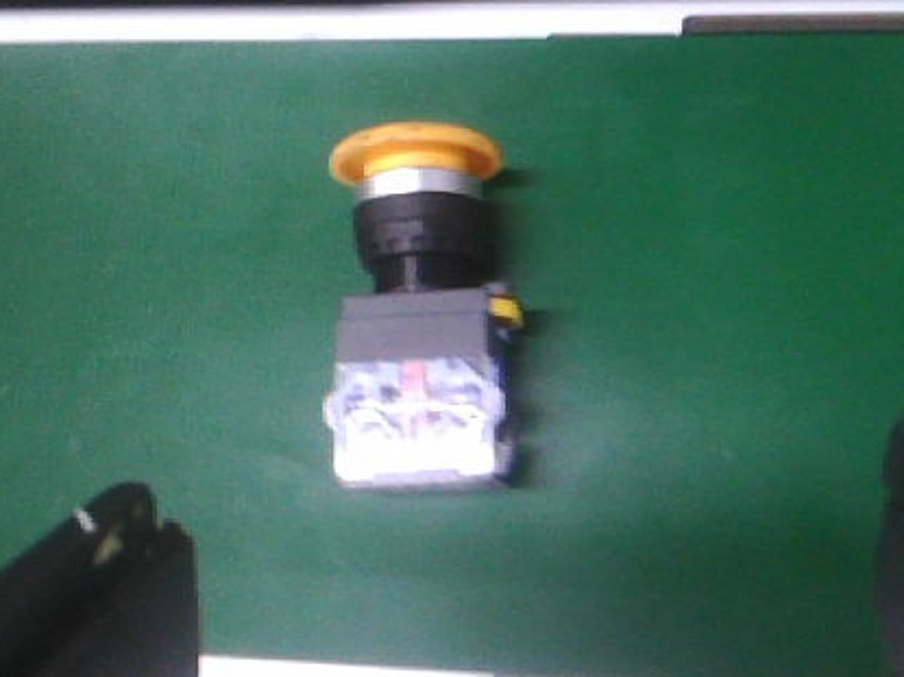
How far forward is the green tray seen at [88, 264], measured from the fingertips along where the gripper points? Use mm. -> 144
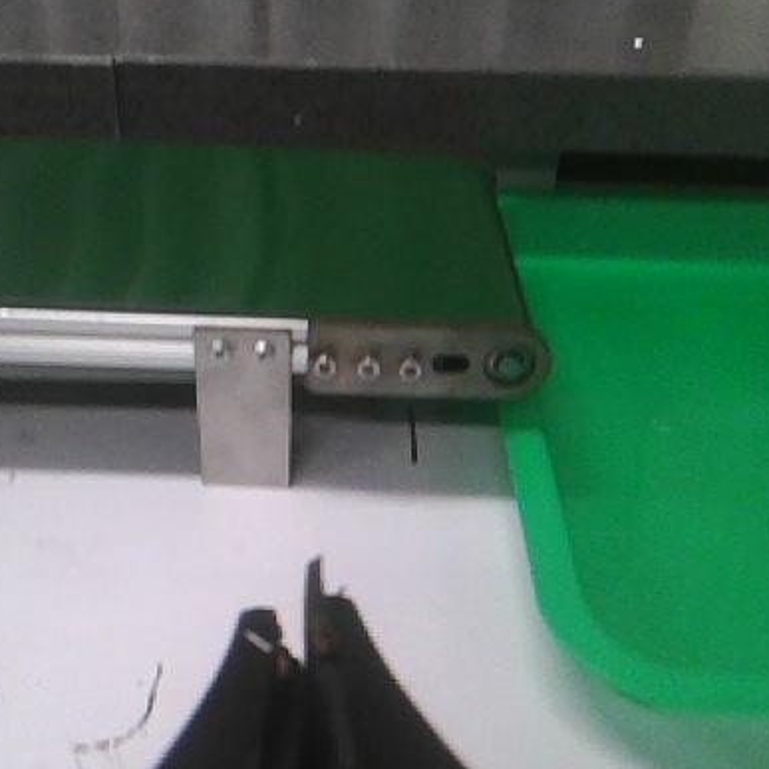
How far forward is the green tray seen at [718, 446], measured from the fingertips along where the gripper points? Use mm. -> 264
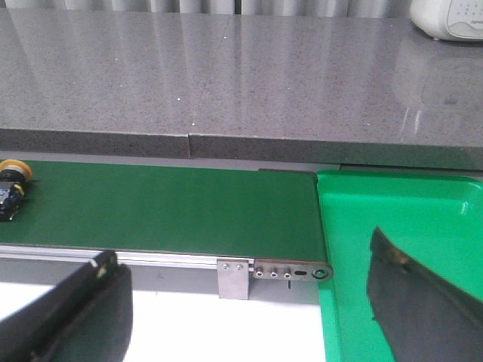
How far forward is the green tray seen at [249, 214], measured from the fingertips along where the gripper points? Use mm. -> 293
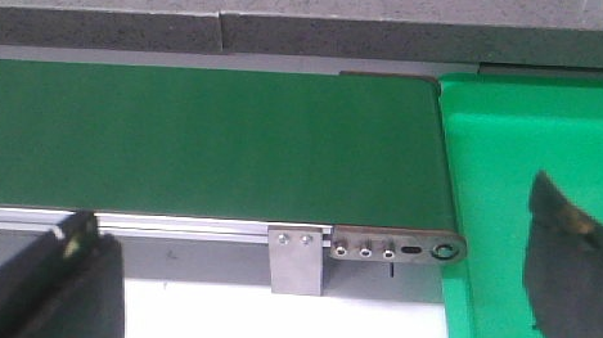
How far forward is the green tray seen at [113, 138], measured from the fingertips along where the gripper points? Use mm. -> 301
